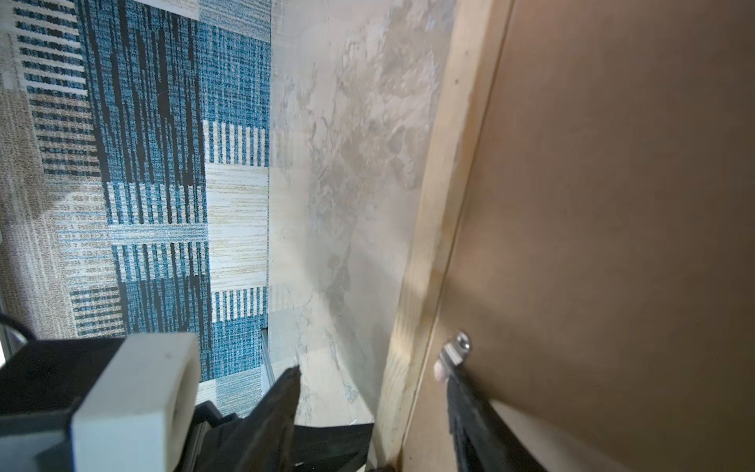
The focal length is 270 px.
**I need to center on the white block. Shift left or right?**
left

